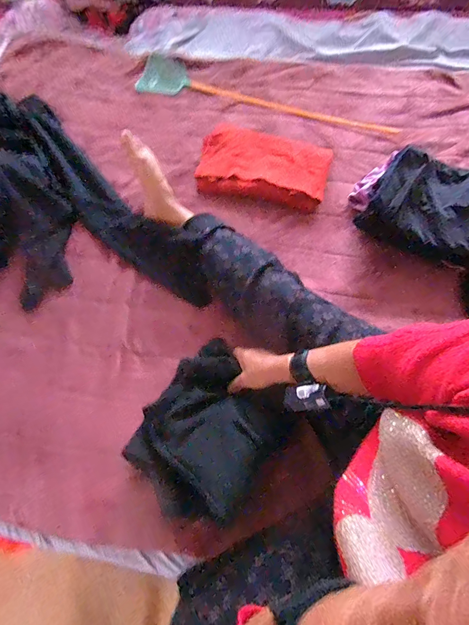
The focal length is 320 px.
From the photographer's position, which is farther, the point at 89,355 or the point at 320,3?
the point at 320,3

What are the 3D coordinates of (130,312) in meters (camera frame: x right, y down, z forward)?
(-0.229, -0.001, 0.699)

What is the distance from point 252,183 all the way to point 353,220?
0.818 feet

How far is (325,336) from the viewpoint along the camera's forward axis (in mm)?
533

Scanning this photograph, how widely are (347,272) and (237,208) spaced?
0.976ft

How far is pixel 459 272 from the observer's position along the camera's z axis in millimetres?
639

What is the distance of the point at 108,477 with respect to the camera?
22.61 inches

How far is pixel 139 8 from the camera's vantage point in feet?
3.236

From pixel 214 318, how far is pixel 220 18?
3.110 feet

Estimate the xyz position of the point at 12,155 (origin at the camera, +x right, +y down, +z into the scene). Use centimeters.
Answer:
(-56.0, -39.5, 79.4)

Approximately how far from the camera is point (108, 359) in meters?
0.670

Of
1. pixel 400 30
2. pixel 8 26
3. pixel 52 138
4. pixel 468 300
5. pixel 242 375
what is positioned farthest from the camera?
pixel 8 26

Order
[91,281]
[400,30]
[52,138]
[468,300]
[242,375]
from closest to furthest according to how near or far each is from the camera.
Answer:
[242,375] < [468,300] < [91,281] < [52,138] < [400,30]

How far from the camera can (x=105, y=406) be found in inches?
24.68

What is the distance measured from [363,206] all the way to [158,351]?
56.8 cm

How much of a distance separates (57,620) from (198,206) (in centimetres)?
143.5

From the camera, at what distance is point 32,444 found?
1.922 ft

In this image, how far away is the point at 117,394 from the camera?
2.096 ft

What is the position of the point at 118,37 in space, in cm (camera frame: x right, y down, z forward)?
(-35.5, -84.5, 96.7)

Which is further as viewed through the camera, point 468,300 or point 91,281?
point 91,281

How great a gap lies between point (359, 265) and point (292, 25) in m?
0.801

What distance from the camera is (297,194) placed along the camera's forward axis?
2.390ft

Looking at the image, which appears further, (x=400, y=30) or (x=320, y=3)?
(x=320, y=3)
